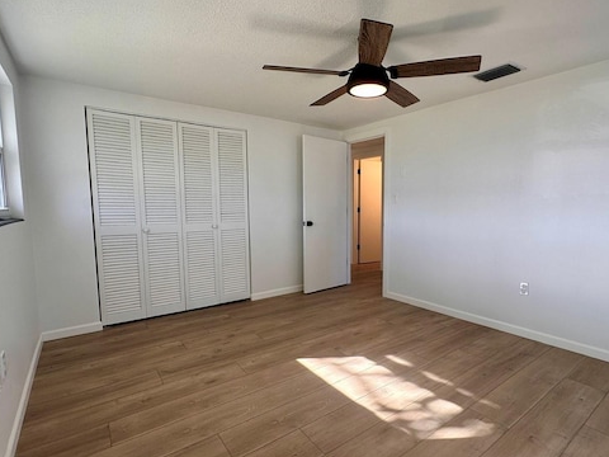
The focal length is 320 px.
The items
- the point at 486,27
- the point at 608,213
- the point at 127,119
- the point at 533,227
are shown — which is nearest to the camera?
the point at 486,27

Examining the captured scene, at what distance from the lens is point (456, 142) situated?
10.8 ft

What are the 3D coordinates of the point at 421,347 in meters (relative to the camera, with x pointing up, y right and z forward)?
(-1.03, 1.03, 2.66)

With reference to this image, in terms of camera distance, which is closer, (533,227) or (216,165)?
(533,227)

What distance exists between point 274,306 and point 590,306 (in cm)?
310

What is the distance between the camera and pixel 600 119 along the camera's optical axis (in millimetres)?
2278

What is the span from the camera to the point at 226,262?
158 inches

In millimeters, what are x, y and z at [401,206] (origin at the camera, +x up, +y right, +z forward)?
(274, 1239, 3931)

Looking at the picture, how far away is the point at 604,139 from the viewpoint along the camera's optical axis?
2.26 m

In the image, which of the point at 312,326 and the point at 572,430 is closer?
the point at 572,430

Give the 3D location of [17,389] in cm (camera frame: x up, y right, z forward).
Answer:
(-91, -161, 198)

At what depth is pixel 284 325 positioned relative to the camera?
3284 millimetres

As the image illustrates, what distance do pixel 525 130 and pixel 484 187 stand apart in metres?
0.61

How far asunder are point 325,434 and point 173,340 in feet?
6.03

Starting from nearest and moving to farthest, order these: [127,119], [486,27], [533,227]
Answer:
1. [486,27]
2. [533,227]
3. [127,119]

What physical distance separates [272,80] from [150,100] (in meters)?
1.41

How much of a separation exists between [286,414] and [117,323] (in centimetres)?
236

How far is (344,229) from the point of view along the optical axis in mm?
4751

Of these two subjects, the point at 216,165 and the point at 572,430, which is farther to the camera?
the point at 216,165

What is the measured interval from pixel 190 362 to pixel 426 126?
3.32 m

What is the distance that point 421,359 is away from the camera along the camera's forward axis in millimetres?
2442

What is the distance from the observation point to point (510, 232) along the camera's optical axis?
2.87 m

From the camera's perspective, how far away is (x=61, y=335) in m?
3.17
